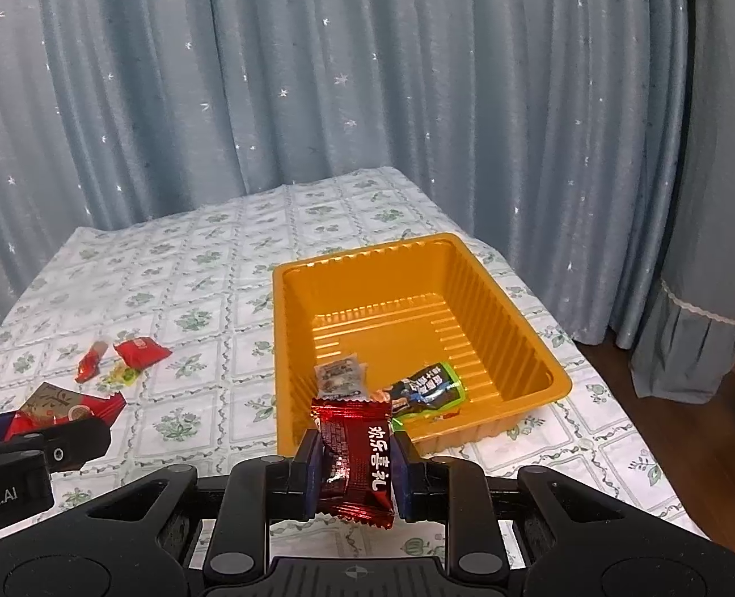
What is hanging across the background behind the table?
It is a blue curtain with a pattern of small stars.
Does the gap between the lens and the point at (x=524, y=209) exceed 26 inches? (yes/no)
yes
What depth would a depth sensor at the camera report for the orange tray located at (x=505, y=322)? I need it in inches.
14.5 inches
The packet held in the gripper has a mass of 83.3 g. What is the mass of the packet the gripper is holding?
83.3 g
depth of the small pale sachet located at (x=338, y=376)
I need it in inches.
14.6 inches
Give me the depth of the point at (x=336, y=121). I need it in inches.
35.3 inches
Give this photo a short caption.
Gripper holding a red snack packet
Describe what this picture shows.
A black gripper holds a shiny red packet in front of an orange-yellow tray containing two packets, with more packets lying to the left on a white cloth with a green plant pattern.
